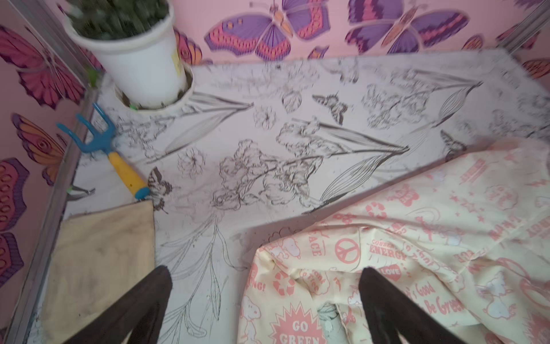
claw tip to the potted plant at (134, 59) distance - 37 centimetres
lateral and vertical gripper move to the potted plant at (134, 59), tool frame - left by 21 centimetres, then up by 9 centimetres
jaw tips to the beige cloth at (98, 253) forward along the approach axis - 14 centimetres
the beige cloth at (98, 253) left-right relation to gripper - left
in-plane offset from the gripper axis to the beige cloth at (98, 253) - left by 25 centimetres, then down by 15 centimetres
